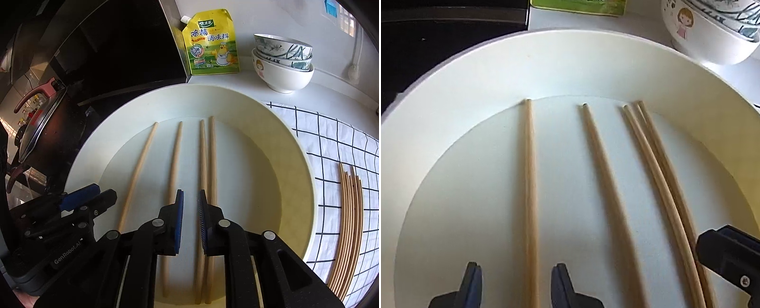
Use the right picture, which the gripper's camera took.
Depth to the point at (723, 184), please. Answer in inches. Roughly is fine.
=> Roughly 9 inches
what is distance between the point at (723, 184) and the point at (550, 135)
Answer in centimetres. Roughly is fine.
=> Roughly 14 centimetres
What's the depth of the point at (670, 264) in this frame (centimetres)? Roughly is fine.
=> Roughly 18 centimetres
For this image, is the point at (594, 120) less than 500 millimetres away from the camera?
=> Yes
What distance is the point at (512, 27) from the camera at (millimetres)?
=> Roughly 320 millimetres
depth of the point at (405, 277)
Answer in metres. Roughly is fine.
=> Roughly 0.14 metres
